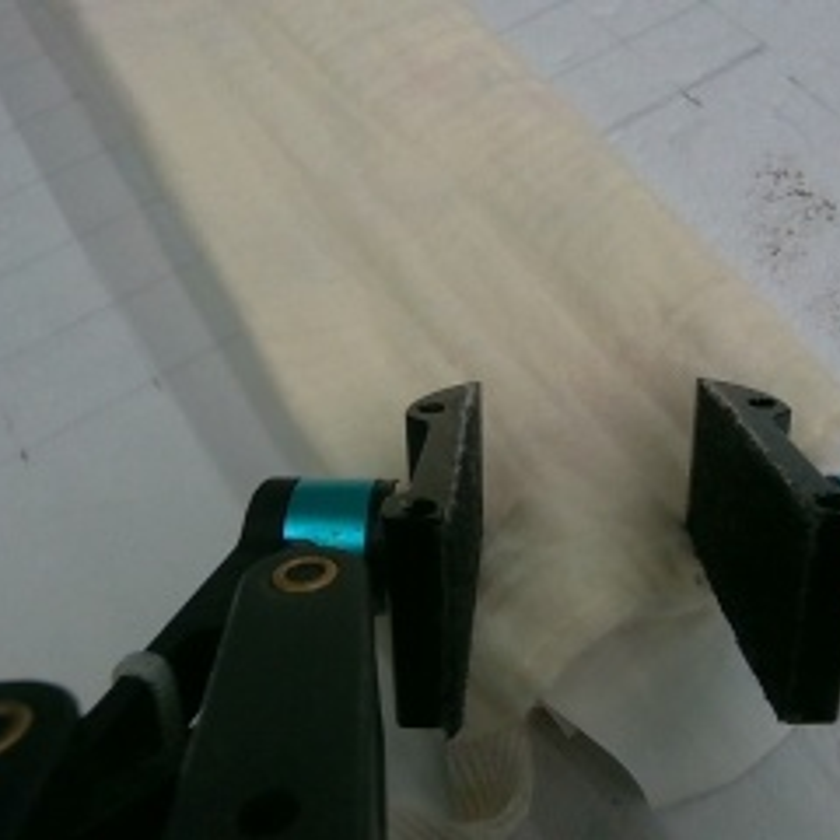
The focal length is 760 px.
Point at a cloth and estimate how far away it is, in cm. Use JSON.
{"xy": [442, 250], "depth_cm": 13.5}
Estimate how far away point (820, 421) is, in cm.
11.2
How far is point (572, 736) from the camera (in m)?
0.090
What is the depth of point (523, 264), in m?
0.128
